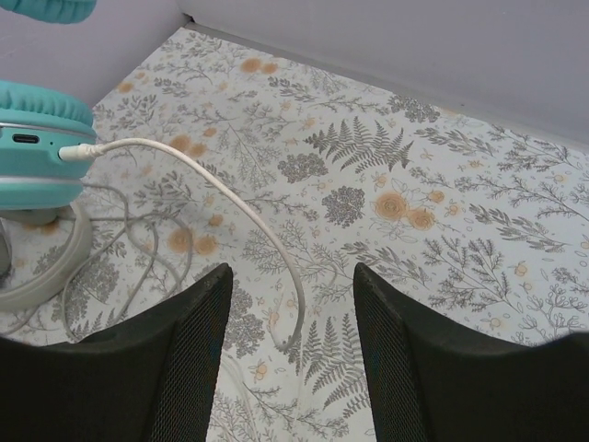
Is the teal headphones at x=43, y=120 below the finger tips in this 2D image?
no
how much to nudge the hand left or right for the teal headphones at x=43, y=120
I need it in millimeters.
106 to the left
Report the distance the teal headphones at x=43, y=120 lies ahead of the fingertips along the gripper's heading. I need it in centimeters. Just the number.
5.0
